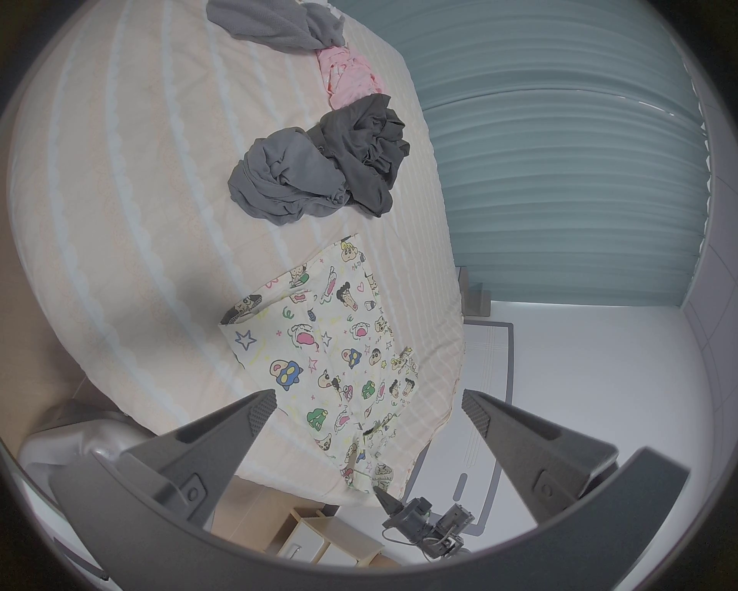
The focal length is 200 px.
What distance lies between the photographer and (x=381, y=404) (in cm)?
51.9

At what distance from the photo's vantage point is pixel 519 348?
1.249 m

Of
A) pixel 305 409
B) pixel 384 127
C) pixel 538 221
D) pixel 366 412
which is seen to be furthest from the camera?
pixel 538 221

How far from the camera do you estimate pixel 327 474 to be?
33.8cm

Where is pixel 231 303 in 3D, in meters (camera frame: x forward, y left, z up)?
(0.212, 0.165, -0.009)

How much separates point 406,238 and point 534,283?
1557mm

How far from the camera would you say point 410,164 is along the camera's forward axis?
683 mm

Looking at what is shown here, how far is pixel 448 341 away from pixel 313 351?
34.72 inches

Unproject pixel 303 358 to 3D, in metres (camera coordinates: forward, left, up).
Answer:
(0.283, 0.097, -0.094)

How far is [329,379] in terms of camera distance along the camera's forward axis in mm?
333

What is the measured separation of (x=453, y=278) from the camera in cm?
127.8

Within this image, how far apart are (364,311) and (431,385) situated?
0.610 m

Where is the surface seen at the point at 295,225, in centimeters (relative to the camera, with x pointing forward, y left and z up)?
(28.7, 11.2, 10.8)

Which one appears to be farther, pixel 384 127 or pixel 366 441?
pixel 366 441

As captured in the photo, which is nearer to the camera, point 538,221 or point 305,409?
point 305,409

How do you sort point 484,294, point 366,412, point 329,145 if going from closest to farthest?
point 329,145 < point 366,412 < point 484,294

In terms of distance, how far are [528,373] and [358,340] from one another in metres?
1.373

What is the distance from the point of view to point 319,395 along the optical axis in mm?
314

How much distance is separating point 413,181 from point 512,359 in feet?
4.441

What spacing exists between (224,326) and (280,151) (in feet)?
0.710

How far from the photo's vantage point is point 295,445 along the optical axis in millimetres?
280

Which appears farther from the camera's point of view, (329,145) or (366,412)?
(366,412)

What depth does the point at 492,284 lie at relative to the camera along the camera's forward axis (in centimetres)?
168.9
